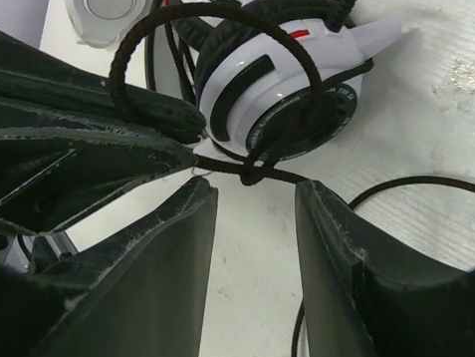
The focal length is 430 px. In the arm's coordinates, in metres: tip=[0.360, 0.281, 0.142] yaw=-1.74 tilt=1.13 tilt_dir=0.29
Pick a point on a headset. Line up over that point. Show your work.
Headset: pixel (249, 83)
Where the gripper would land: (415, 176)
Offset right in the image ≈ -0.042 m
Offset up in the image ≈ 0.047 m
Image right, in the arm's axes = (cos(yaw), sin(yaw)) = (cos(-1.74), sin(-1.74)) = (-0.168, -0.986)
Image up, in the arm's axes = (-sin(yaw), cos(yaw)) = (0.986, -0.168)
Move = offset right × image right + offset up × image up = -0.042 × (-0.168, -0.986) + 0.047 × (0.986, -0.168) = (0.053, 0.034) m
Goal = tip + move = (0.360, 0.281) + (0.053, 0.034) = (0.413, 0.315) m
Distance to move = √(0.053² + 0.034²) = 0.063 m
Already lined up (within 0.02 m)? 0.063 ≥ 0.02, so no
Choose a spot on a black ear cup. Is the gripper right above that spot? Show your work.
Black ear cup: pixel (285, 7)
Where the gripper would land: (415, 176)
Offset right in the image ≈ -0.026 m
Offset up in the image ≈ 0.083 m
Image right, in the arm's axes = (cos(yaw), sin(yaw)) = (cos(-1.74), sin(-1.74)) = (-0.168, -0.986)
Image up, in the arm's axes = (-sin(yaw), cos(yaw)) = (0.986, -0.168)
Move = offset right × image right + offset up × image up = -0.026 × (-0.168, -0.986) + 0.083 × (0.986, -0.168) = (0.086, 0.012) m
Goal = tip + move = (0.360, 0.281) + (0.086, 0.012) = (0.446, 0.293) m
Distance to move = √(0.086² + 0.012²) = 0.087 m
Lined up (within 0.02 m)? 0.087 ≥ 0.02, so no
